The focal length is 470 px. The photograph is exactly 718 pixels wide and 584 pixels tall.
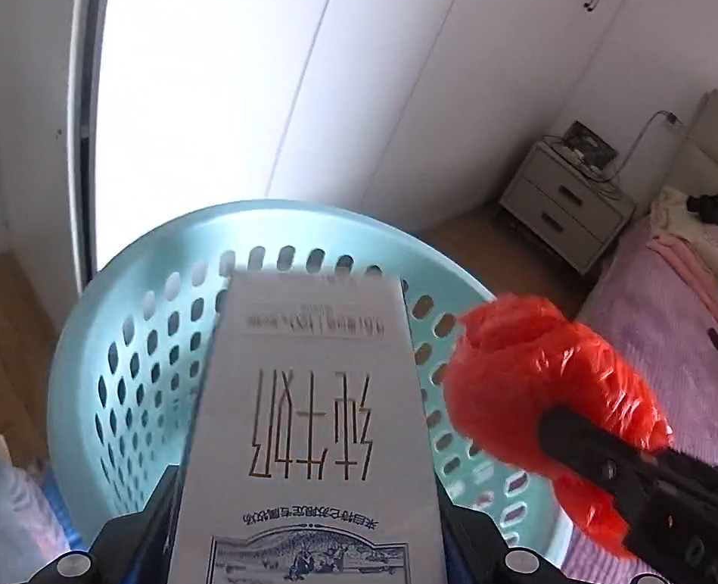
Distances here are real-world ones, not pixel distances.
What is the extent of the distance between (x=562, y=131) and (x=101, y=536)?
7.509 feet

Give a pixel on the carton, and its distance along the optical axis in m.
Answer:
[309, 508], 0.087 m

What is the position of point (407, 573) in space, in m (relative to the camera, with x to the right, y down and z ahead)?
(0.011, 0.053, 0.077)

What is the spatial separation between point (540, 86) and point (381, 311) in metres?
1.717

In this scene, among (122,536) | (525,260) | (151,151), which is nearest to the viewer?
(122,536)

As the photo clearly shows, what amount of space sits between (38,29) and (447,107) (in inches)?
37.40

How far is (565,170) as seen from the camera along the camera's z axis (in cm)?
170.9

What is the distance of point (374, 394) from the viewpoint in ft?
0.369

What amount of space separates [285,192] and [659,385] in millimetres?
767

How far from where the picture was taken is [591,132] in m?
1.858

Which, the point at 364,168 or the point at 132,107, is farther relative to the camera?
the point at 364,168

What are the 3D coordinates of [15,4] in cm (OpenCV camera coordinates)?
(-51.4, -49.5, 48.5)

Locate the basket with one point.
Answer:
(119,341)

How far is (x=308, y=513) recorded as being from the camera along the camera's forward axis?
0.086 metres

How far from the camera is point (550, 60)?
4.620 feet

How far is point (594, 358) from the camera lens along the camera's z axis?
0.508ft

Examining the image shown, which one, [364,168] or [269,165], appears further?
[364,168]

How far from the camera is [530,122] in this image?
1706mm

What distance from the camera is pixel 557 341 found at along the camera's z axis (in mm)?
163
